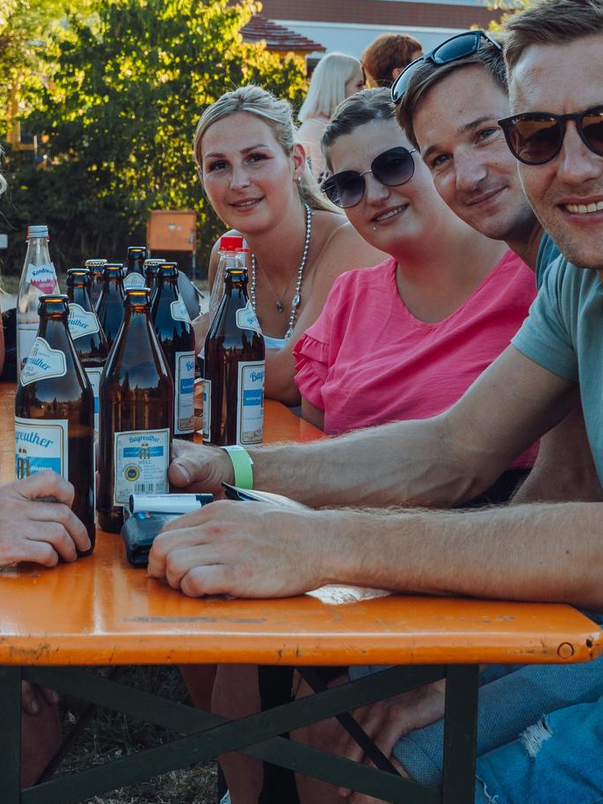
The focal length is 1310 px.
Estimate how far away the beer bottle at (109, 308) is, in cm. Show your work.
Edges: (116, 262), (110, 343)
Actual size ≈ 20.7 cm
Apparent size = √((116 − 110)² + (343 − 262)²) = 81 px
Depth = focal length × actual size ÷ apparent size = 1310 × 20.7 ÷ 81 = 334.8 cm
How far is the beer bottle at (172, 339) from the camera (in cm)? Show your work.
Edges: (160, 267), (192, 432)
Actual size ≈ 37.8 cm
Apparent size = √((192 − 160)² + (432 − 267)²) = 168 px
Depth = focal length × actual size ÷ apparent size = 1310 × 37.8 ÷ 168 = 294.7 cm
